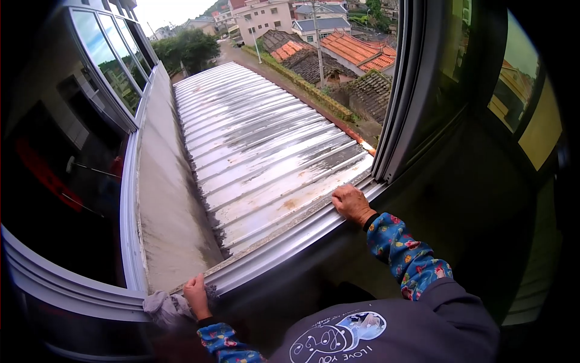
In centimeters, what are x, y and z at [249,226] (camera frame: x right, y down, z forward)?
(-30.7, 36.4, 167.6)

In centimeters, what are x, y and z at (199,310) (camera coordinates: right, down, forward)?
(-20.3, 30.2, 34.7)

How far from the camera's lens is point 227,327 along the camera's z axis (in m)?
0.343

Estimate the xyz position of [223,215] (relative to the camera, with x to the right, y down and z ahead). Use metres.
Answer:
(-0.591, 0.281, 1.769)

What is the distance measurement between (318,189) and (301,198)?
21.8 cm

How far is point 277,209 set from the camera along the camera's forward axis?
5.910 feet

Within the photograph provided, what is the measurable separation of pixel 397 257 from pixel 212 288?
0.450 m

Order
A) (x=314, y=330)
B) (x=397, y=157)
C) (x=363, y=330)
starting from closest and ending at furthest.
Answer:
1. (x=363, y=330)
2. (x=314, y=330)
3. (x=397, y=157)

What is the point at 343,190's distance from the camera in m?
0.474

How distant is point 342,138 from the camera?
7.397ft

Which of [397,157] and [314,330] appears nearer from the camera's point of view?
[314,330]

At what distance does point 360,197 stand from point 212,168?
1956 millimetres

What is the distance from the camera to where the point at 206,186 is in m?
1.951

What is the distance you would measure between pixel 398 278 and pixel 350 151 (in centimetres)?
205.5

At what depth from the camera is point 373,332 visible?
169 millimetres

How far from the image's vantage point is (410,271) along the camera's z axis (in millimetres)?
267

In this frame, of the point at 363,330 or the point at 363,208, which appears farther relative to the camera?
the point at 363,208

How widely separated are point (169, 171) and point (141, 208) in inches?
25.76

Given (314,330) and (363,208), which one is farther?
(363,208)

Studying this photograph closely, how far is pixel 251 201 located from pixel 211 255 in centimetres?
77.9

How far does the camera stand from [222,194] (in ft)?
6.230

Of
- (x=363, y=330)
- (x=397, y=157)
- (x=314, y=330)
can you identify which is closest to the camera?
(x=363, y=330)

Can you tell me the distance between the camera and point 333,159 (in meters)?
2.135
